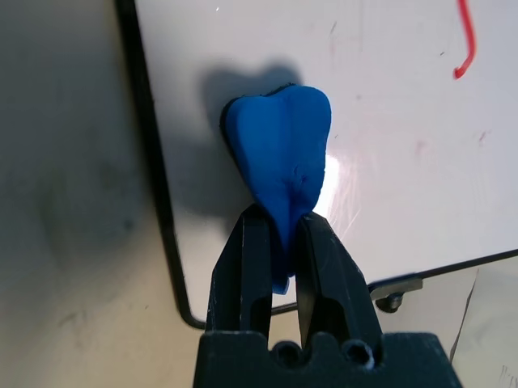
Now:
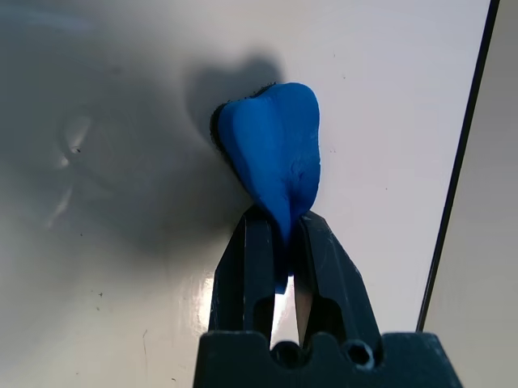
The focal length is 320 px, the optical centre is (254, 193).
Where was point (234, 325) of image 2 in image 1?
on the gripper
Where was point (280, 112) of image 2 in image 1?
moved
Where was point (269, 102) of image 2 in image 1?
moved
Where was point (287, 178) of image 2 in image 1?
moved
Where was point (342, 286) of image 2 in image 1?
on the gripper
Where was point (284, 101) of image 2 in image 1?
moved
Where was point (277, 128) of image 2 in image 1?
moved
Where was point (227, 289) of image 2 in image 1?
on the gripper
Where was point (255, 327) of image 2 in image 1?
on the gripper
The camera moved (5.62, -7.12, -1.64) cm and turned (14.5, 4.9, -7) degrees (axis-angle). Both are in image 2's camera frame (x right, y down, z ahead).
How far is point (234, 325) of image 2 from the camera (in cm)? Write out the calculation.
Match in image 1: it moves with the camera, so can't triangulate
Depth ≈ 7.2 cm
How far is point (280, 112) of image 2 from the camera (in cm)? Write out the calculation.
Match in image 1: it moved, so can't triangulate
Depth ≈ 10.5 cm
